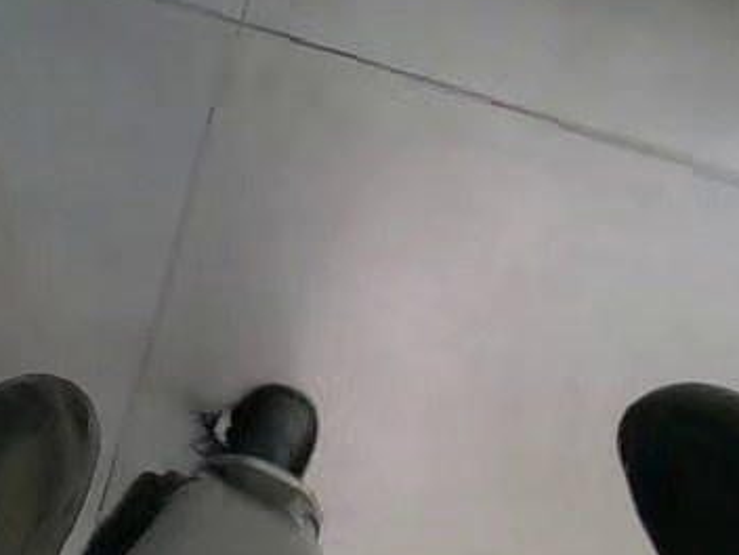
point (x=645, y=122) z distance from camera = 62 cm.
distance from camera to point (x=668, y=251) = 62 cm.
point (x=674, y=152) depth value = 62 cm.
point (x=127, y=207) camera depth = 60 cm.
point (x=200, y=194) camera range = 61 cm.
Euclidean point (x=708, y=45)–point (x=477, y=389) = 29 cm.
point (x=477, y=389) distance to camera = 62 cm.
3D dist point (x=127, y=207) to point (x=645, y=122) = 37 cm.
